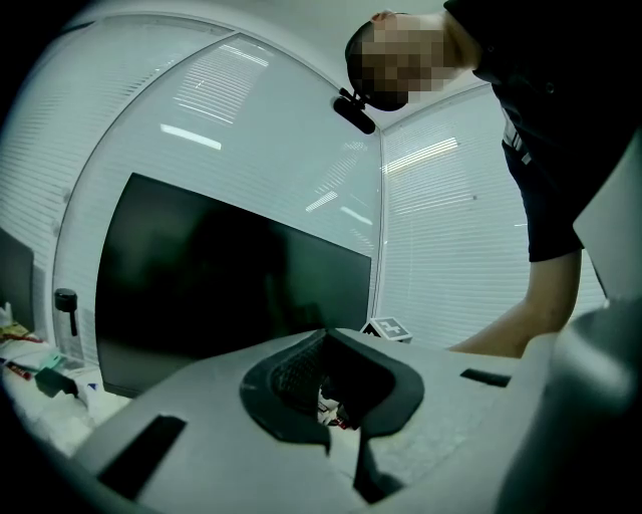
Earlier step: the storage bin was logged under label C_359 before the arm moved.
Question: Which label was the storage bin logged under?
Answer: C_359

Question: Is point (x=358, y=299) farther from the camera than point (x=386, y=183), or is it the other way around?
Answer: point (x=386, y=183)

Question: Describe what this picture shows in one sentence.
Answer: A fisheye view of a room with glass panels and blinds, showing a big dark screen, a pale surface with a black-rimmed opening, and someone leaning in from the right.

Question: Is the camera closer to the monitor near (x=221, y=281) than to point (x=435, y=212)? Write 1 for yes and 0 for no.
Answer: 1

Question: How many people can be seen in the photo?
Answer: There is one person in view.

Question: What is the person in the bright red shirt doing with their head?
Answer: The person's shirt is dark, not bright red, and they are leaning their head over into view.

